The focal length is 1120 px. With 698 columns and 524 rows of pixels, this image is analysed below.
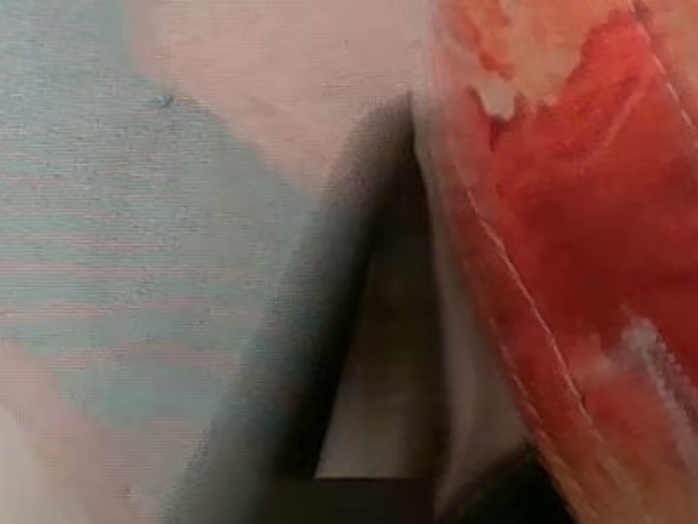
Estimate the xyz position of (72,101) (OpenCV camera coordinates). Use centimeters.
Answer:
(-2.9, -1.8, 12.7)

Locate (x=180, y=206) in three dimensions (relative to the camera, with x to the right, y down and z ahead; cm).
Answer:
(-1.7, -0.6, 12.3)

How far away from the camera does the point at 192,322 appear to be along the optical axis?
0.398 feet

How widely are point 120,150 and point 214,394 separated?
0.028m

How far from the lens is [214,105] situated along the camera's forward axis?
0.409 feet

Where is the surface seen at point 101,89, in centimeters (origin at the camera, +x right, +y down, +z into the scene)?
(-2.6, -1.9, 12.7)

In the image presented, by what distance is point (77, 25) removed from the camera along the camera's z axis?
0.423ft

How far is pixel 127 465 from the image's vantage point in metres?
0.120

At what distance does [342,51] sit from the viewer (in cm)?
12.2

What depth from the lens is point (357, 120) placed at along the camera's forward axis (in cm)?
12.0

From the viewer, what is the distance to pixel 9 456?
0.120 m

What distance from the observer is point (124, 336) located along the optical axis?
12.2 centimetres

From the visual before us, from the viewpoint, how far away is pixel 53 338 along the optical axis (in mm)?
123
